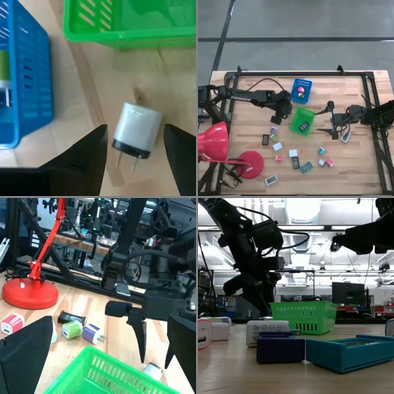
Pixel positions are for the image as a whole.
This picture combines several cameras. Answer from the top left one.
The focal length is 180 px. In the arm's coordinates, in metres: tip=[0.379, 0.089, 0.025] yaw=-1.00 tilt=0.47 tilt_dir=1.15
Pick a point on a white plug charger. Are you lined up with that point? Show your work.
White plug charger: pixel (136, 134)
Where the gripper would land: (139, 129)
Offset right in the picture ~ -0.001 m
Offset up in the picture ~ -0.003 m
Picture right, in the arm's axes = (cos(yaw), sin(yaw)) = (cos(-1.00), sin(-1.00)) = (0.540, -0.841)
Picture up, in the arm's axes = (-sin(yaw), cos(yaw)) = (0.841, 0.540)
Move = offset right * picture right + offset up * picture up = -0.001 * (0.540, -0.841) + (-0.003) * (0.841, 0.540) = (-0.003, -0.001) m
Goal = tip + move = (0.379, 0.089) + (-0.003, -0.001) = (0.376, 0.088) m
Length of the move = sqrt((-0.003)**2 + (-0.001)**2) = 0.003 m
Lined up (within 0.02 m)? 0.003 < 0.02, so yes
